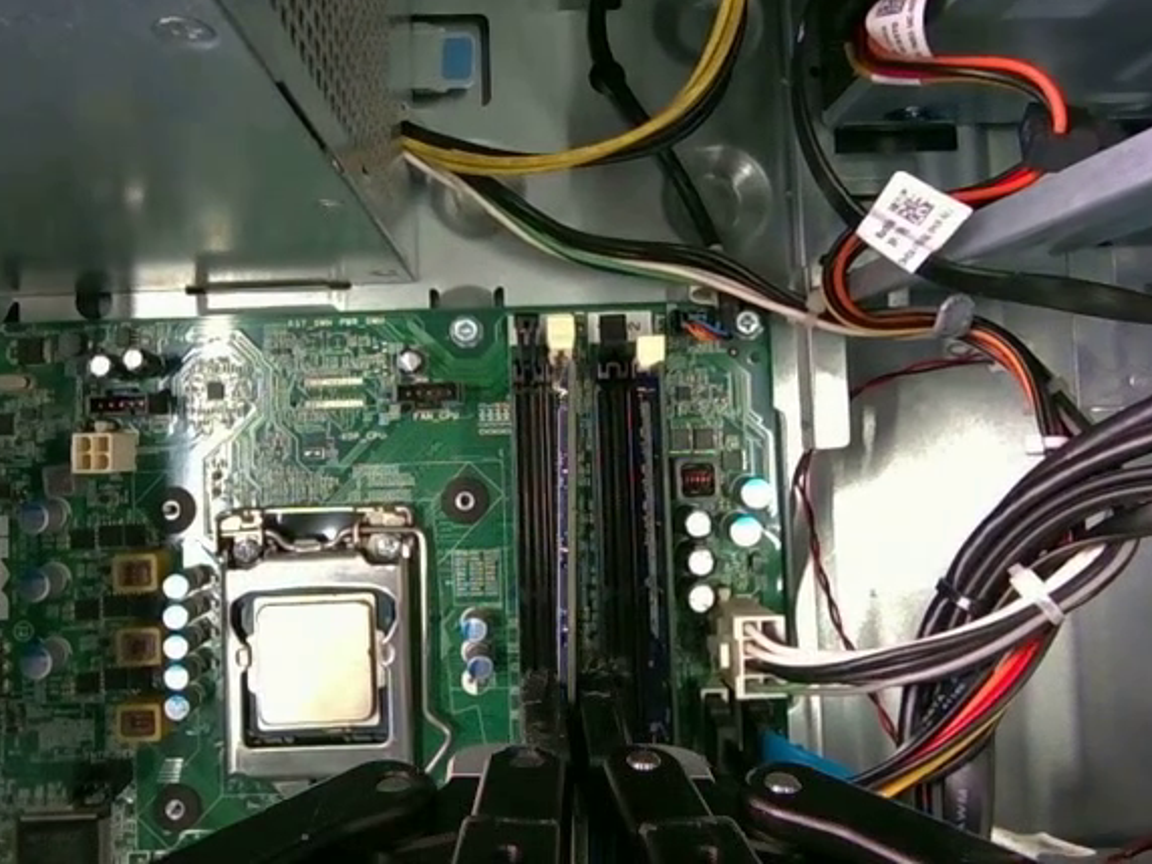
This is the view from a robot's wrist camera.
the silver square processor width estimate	3.1 cm
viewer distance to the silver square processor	19.6 cm
